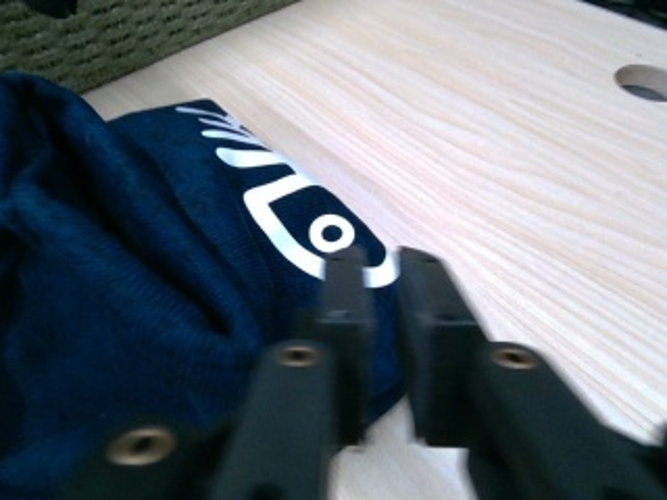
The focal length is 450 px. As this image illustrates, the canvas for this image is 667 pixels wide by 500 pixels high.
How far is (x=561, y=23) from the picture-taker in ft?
1.313

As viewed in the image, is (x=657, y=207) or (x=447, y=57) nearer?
(x=657, y=207)

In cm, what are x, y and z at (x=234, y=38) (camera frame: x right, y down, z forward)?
(-8.8, -18.7, 39.8)

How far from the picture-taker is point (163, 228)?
0.169m

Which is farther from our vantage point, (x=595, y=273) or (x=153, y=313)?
(x=595, y=273)

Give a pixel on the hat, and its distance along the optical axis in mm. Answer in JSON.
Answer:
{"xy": [119, 271], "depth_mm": 152}

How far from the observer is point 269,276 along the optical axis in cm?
18.5

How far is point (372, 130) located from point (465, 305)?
0.830ft

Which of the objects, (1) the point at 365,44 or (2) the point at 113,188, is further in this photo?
(1) the point at 365,44

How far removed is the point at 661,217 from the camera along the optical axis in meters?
0.261

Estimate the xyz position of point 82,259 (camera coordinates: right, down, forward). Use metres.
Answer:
(-0.082, 0.003, 0.147)

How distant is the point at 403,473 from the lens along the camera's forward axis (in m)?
0.184

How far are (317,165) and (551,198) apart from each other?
0.145 meters

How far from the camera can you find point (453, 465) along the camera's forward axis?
185 millimetres

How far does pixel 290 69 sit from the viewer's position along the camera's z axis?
0.364 metres

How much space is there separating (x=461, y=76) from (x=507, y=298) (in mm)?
202

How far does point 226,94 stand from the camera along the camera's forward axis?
34.5 centimetres
